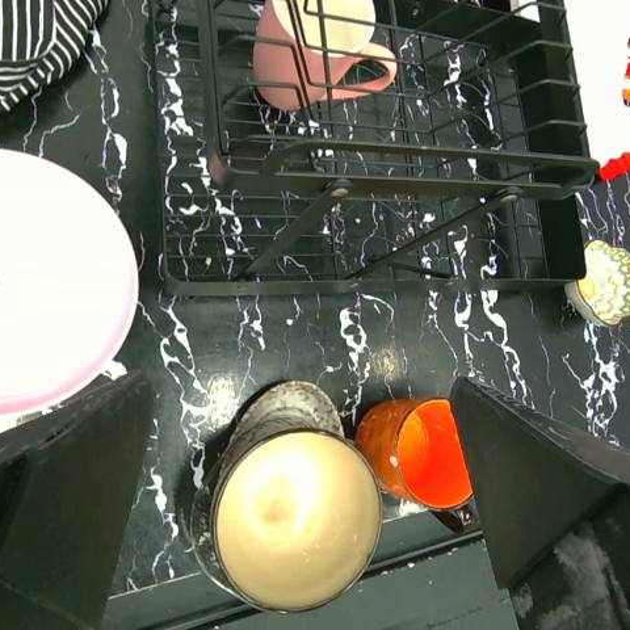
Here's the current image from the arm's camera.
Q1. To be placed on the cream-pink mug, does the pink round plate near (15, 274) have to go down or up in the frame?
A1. up

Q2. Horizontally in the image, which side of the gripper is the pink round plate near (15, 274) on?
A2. left

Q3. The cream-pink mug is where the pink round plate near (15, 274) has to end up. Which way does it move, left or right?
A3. right

